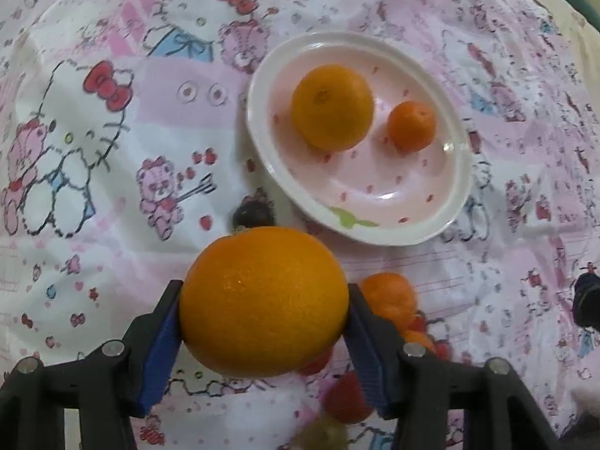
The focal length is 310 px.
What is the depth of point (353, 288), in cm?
11.3
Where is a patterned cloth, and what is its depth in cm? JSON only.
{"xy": [85, 38], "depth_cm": 19.8}
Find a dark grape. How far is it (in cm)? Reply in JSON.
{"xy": [253, 215], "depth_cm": 19.9}
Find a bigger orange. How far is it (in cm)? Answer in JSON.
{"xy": [331, 107], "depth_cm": 19.4}
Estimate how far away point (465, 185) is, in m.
0.22
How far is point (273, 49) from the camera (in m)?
0.23
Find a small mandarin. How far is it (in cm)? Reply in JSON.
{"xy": [411, 125], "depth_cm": 22.3}
